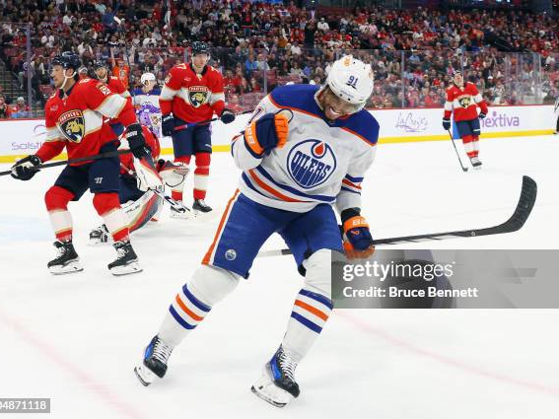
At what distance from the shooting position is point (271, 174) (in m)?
2.73

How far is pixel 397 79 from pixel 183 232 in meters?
9.56

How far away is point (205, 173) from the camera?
6.49 meters

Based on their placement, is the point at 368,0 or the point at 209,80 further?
the point at 368,0

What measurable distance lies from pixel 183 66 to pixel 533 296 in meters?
3.58

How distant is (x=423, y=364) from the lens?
3.04 meters

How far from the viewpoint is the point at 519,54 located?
52.1ft

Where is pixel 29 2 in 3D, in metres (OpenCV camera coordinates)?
(-4.26, -3.52, 13.39)

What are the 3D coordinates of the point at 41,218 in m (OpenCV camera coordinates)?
(-1.92, 0.07, 6.36)

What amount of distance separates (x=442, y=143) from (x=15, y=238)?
9.51m

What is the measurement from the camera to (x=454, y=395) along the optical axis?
2.71 m

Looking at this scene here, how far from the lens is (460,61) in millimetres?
15535

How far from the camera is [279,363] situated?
103 inches

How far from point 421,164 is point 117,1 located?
7257mm

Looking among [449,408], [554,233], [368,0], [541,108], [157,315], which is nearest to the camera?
[449,408]

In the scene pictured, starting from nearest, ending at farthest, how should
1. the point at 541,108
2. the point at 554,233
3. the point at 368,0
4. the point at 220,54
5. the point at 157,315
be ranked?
the point at 157,315 < the point at 554,233 < the point at 220,54 < the point at 541,108 < the point at 368,0

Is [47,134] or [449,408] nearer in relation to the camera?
[449,408]

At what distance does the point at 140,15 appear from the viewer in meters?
15.0

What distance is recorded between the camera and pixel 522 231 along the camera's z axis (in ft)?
18.9

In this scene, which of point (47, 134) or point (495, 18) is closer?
point (47, 134)

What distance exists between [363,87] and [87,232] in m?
3.67

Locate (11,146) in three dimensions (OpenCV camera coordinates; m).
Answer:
(-3.56, -0.84, 10.43)

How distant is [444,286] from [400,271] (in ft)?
0.76
